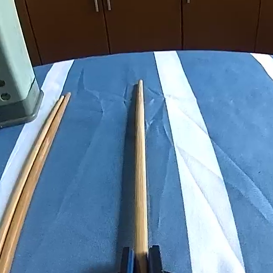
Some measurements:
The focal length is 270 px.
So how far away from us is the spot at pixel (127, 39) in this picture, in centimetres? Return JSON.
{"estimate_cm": 130.7}

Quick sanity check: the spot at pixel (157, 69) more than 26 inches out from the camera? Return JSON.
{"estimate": false}

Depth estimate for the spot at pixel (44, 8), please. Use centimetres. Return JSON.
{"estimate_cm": 116.0}

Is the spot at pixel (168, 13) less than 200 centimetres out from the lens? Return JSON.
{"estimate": true}

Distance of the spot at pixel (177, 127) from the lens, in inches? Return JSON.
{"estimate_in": 8.1}

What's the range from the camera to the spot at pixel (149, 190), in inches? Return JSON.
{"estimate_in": 6.3}

